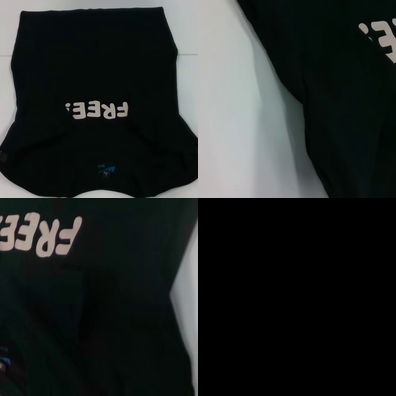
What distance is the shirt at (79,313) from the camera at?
roughly 27.8 cm

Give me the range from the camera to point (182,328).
roughly 21.8 cm

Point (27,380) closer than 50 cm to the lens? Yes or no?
yes

